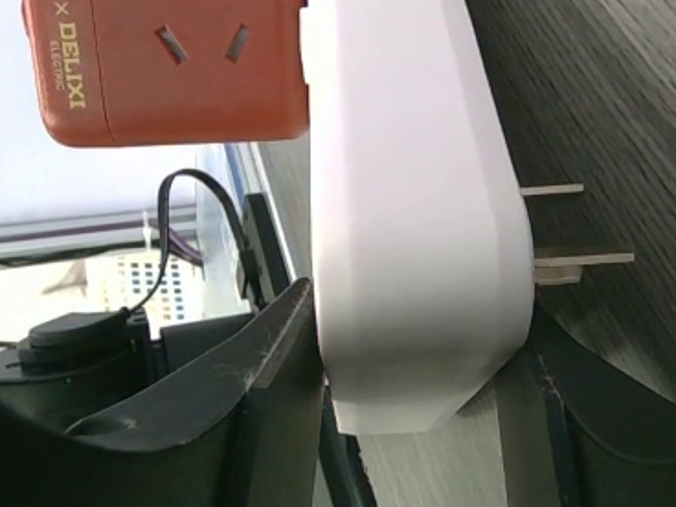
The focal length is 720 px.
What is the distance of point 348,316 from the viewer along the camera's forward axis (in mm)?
103

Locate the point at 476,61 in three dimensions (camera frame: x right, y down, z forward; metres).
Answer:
(0.025, -0.034, 0.124)

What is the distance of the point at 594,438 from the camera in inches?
2.62

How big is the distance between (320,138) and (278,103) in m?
0.048

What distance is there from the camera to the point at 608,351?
0.138m

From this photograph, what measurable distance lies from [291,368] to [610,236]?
0.069 meters

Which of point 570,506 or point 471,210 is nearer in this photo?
point 570,506

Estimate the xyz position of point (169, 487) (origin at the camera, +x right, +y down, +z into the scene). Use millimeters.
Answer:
(-12, 17, 56)

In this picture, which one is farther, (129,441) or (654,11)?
(654,11)

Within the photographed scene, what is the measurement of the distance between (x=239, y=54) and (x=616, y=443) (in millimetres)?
121

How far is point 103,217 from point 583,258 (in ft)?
2.182

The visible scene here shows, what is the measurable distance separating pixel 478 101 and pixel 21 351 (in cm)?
30.2

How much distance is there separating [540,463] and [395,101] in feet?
0.202

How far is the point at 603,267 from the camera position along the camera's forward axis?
136mm

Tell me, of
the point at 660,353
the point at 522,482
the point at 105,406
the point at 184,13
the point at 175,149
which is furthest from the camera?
the point at 175,149

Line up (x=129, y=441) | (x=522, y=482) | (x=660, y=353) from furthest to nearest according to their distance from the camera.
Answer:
(x=660, y=353) > (x=522, y=482) > (x=129, y=441)

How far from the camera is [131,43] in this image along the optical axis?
0.158m

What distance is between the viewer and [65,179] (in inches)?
26.94

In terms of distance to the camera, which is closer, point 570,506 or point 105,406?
point 570,506

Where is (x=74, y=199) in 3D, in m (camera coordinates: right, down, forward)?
(-0.246, -0.052, 0.709)

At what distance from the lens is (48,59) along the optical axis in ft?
0.527

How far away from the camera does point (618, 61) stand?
0.403 ft

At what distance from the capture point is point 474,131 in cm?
11.3
